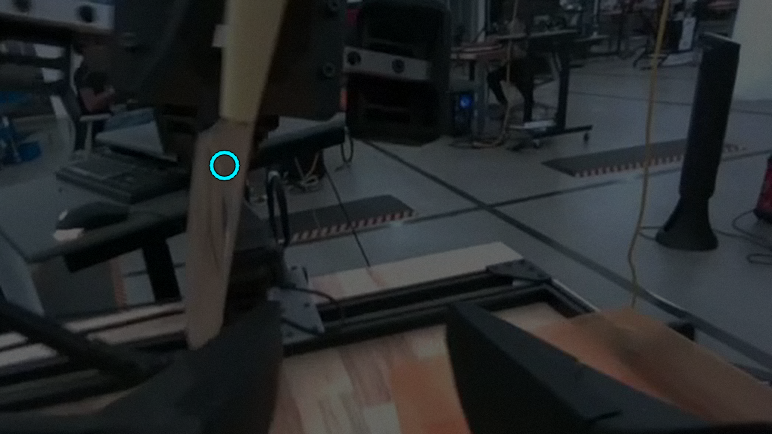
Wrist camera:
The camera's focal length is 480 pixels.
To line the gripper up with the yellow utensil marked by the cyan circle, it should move 4.1 cm to the left and 2.5 cm up.
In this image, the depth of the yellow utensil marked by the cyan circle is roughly 15.2 cm.
